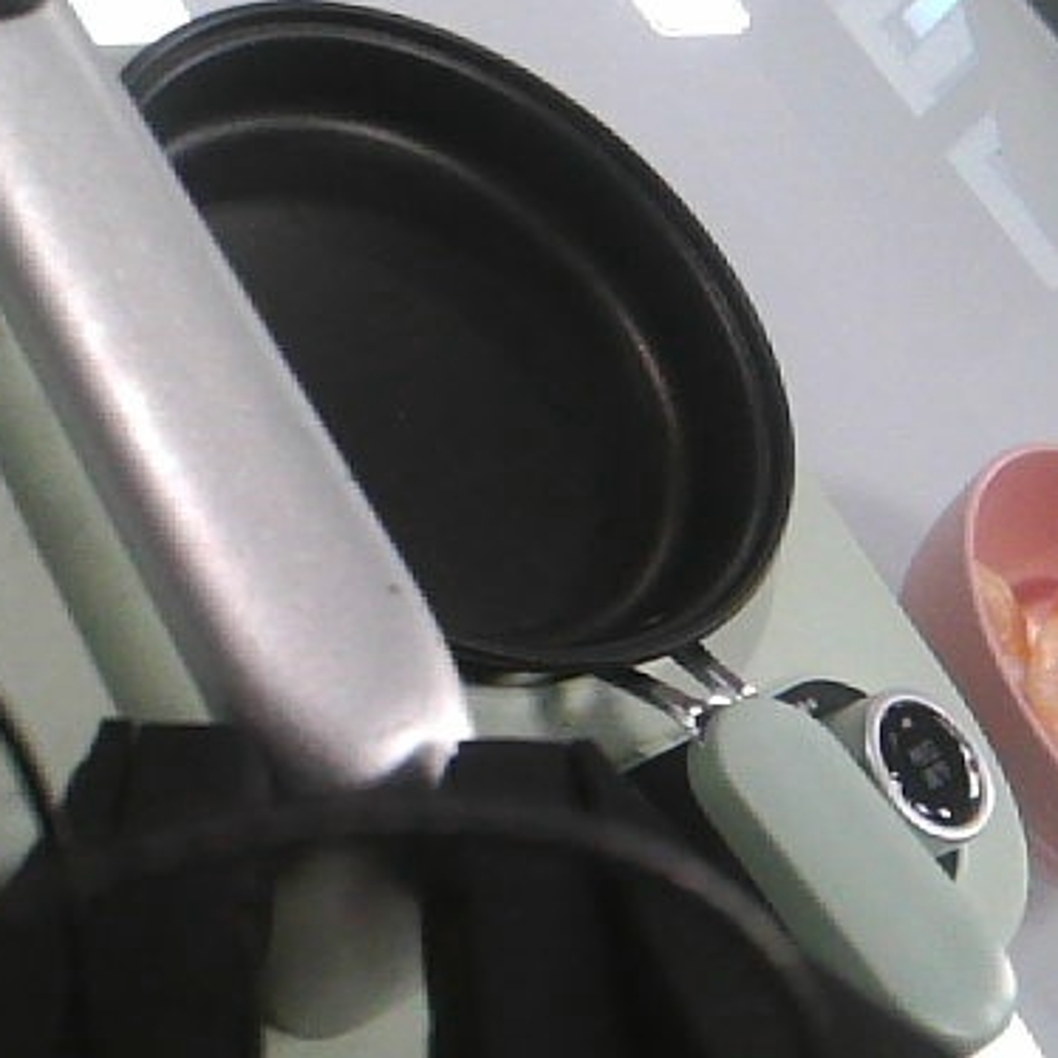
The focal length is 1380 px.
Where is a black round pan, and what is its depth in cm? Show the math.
Pixel: (533, 363)
Endpoints: (329, 5), (695, 637)
Size in pixels = √((695 − 329)² + (637 − 5)²) = 730 px
Real size ≈ 16.0 cm
Depth = focal length × real size ÷ size in pixels = 1380 × 16.0 ÷ 730 = 30.2 cm
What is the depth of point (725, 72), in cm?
54.3
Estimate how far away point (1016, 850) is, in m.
0.305
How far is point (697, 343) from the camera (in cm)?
32.8
